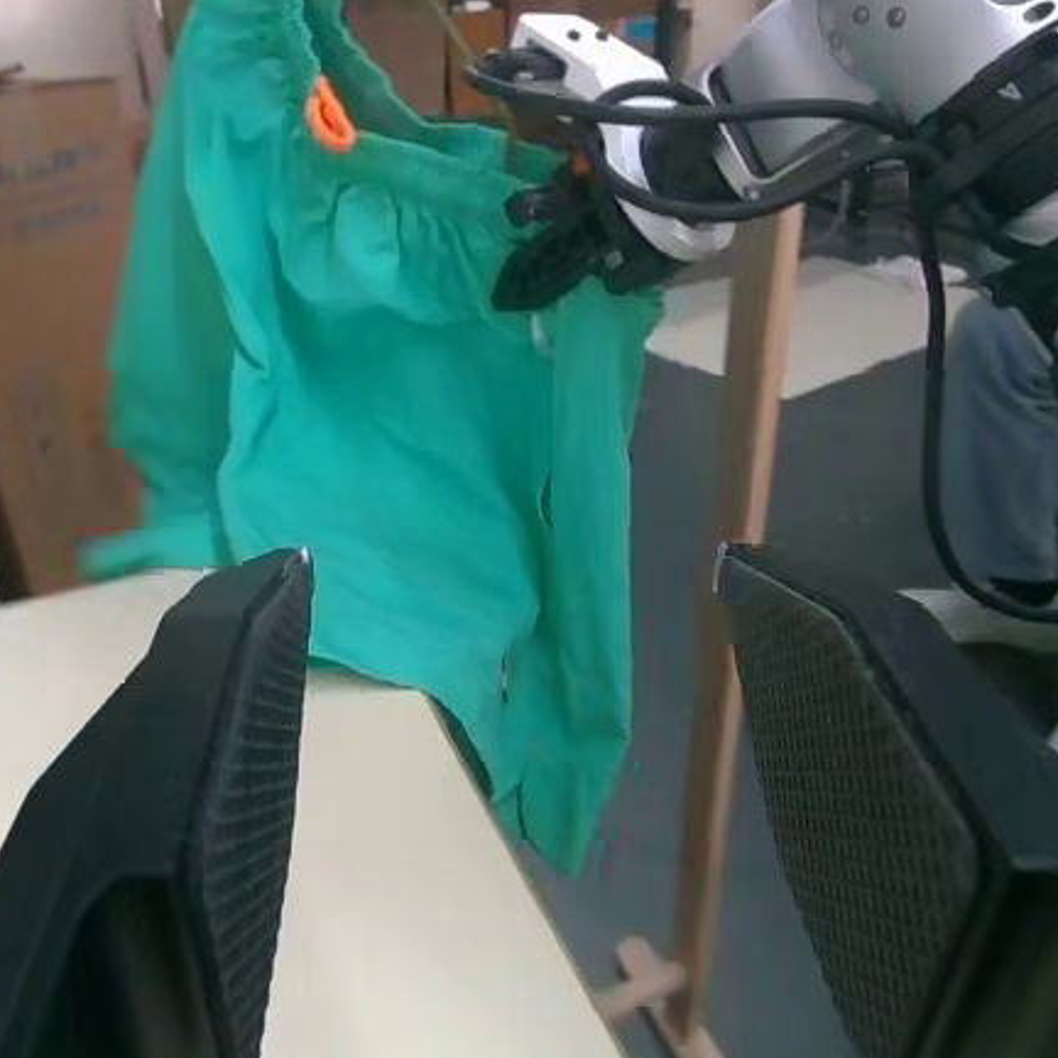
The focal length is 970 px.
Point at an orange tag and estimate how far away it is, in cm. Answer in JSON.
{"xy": [322, 118], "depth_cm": 43.6}
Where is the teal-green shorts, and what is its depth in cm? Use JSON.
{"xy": [393, 442], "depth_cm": 50.0}
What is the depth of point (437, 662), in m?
0.45
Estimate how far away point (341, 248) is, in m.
0.45
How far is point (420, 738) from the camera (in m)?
0.39
